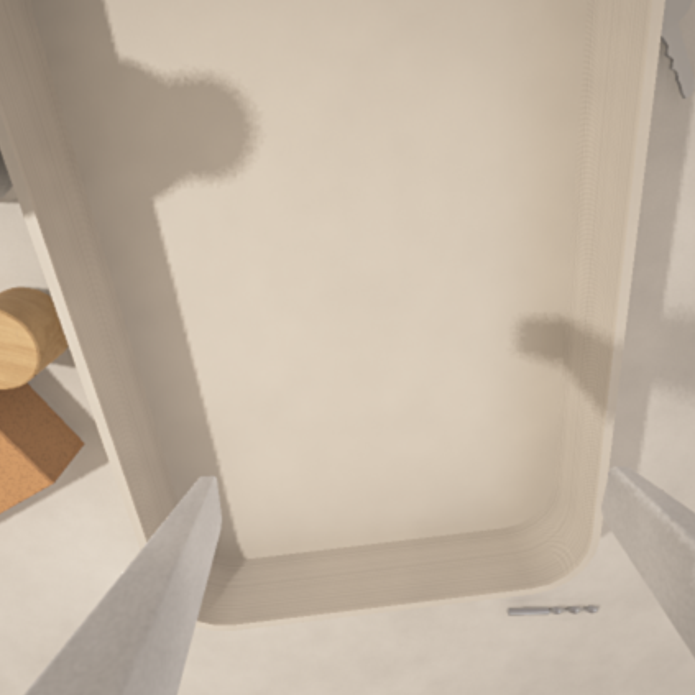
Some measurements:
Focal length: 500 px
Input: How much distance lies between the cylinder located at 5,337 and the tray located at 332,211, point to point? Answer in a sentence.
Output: It's about 14.5 centimeters.
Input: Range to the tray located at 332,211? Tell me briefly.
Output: About 21.8 centimeters.
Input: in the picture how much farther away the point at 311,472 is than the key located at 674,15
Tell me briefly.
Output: Close to 7.4 centimeters.
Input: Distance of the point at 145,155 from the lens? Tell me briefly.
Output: Approximately 20.6 centimeters.
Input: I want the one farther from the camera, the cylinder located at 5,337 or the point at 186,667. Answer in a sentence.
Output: It would be the point at 186,667.
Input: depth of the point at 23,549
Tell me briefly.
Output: Estimated at 28.4 centimeters.
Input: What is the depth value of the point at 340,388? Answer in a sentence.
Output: Its depth is about 25.1 centimeters.
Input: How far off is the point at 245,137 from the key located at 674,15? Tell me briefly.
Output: Somewhere around 17.6 centimeters.
